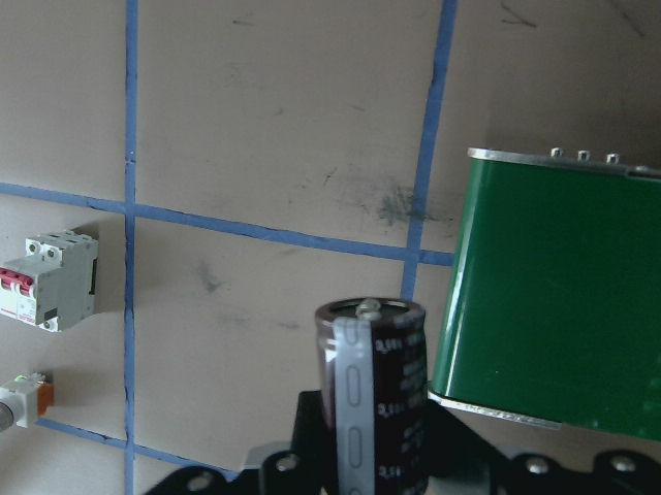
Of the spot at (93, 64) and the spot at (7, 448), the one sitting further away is the spot at (7, 448).
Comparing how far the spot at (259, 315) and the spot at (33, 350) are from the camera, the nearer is the spot at (259, 315).
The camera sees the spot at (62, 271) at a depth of 39.2 centimeters.
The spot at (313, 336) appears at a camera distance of 39.7 centimeters.
